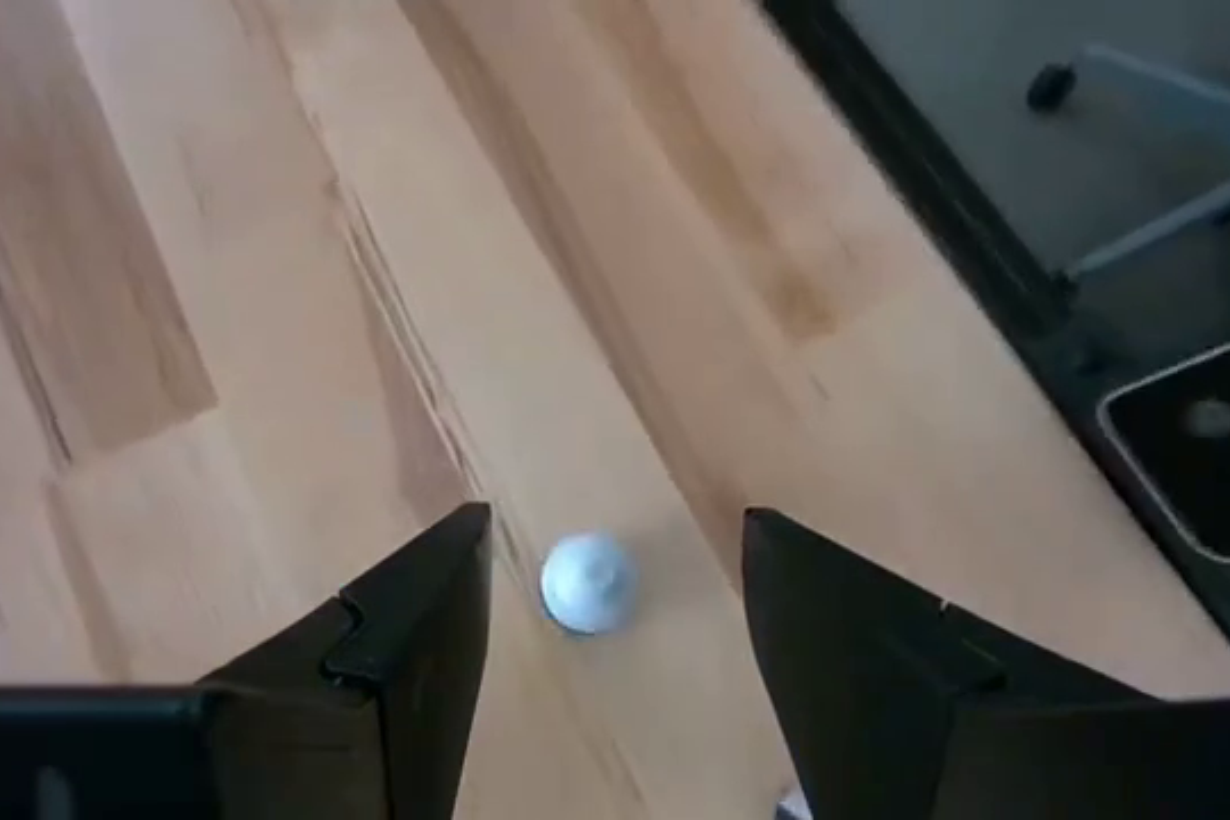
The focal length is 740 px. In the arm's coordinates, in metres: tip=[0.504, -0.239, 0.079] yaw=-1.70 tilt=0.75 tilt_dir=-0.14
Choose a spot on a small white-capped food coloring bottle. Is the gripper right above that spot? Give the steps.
Small white-capped food coloring bottle: at (586, 579)
Going straight down, the gripper lands at: (624, 566)
Gap right in the image ~ -0.007 m
Gap up in the image ~ -0.002 m
Image right, in the arm's axes = (cos(yaw), sin(yaw)) = (cos(-1.70), sin(-1.70)) = (-0.129, -0.992)
Image up, in the arm's axes = (-sin(yaw), cos(yaw)) = (0.992, -0.129)
Move = gap right * image right + gap up * image up = -0.007 * (-0.129, -0.992) + (-0.002) * (0.992, -0.129) = (-0.001, 0.007) m
New position = tip + move = (0.504, -0.239) + (-0.001, 0.007) = (0.503, -0.232) m
Distance to move = sqrt((-0.001)**2 + 0.007**2) = 0.007 m
Lined up (within 0.02 m)? 0.007 < 0.02, so yes
